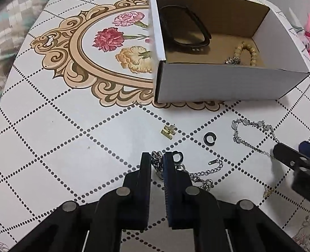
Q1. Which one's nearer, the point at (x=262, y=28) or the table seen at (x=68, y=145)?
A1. table seen at (x=68, y=145)

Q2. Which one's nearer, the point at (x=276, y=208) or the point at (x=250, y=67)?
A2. point at (x=250, y=67)

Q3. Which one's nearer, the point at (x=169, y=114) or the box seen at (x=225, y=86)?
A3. box seen at (x=225, y=86)

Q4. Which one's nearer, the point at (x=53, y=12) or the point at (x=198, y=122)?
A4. point at (x=198, y=122)

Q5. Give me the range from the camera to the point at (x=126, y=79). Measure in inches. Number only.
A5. 7.5

